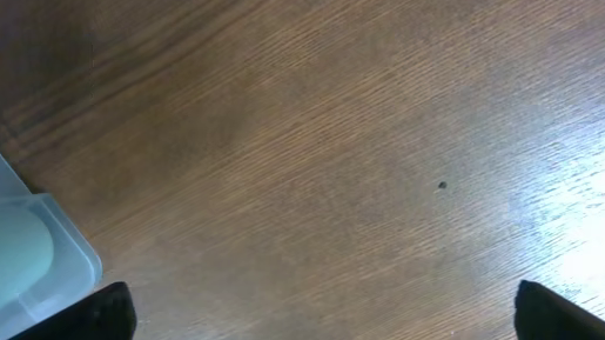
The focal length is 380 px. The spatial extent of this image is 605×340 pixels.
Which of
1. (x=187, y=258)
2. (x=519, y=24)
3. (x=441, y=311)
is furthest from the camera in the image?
(x=187, y=258)

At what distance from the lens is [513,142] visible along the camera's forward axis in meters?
0.219

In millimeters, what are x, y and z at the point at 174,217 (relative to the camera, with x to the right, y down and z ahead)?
(-87, 32, 262)

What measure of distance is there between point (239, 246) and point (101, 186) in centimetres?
10.4

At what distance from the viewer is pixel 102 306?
0.282 ft

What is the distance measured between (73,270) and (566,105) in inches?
13.43

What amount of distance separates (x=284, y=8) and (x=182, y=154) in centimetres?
11.3

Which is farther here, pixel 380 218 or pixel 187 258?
pixel 187 258

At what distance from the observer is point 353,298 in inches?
9.92

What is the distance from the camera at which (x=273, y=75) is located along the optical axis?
23.5 centimetres

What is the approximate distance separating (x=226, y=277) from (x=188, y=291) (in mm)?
30

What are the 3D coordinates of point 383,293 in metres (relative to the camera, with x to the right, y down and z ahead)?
(0.053, 0.081, 0.248)

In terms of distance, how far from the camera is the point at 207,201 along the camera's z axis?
10.09 inches

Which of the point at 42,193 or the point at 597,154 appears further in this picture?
the point at 42,193

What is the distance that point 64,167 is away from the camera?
269 mm

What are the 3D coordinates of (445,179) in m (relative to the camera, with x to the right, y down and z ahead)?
(0.088, 0.006, 0.229)

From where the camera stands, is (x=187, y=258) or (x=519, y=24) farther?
(x=187, y=258)

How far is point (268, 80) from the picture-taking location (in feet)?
0.774

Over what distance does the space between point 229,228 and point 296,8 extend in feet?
0.479

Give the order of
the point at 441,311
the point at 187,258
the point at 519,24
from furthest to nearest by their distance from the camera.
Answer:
the point at 187,258 → the point at 441,311 → the point at 519,24

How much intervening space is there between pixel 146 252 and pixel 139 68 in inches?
4.91

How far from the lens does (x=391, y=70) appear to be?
0.732ft

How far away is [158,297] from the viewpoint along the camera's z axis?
0.275m
